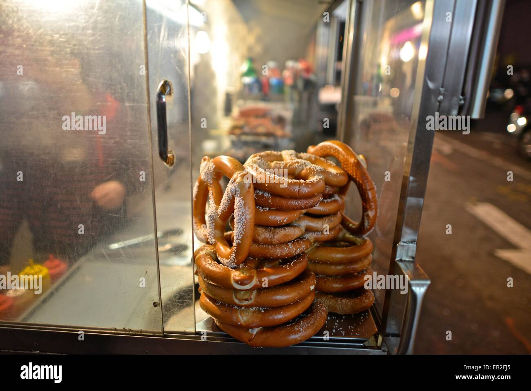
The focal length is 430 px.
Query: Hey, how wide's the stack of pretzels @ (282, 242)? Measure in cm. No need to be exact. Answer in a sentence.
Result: Side to side, the width of the stack of pretzels @ (282, 242) is about 25 cm.
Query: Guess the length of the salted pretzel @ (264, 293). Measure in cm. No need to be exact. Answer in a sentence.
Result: A ruler laid along the salted pretzel @ (264, 293) would read about 15 cm.
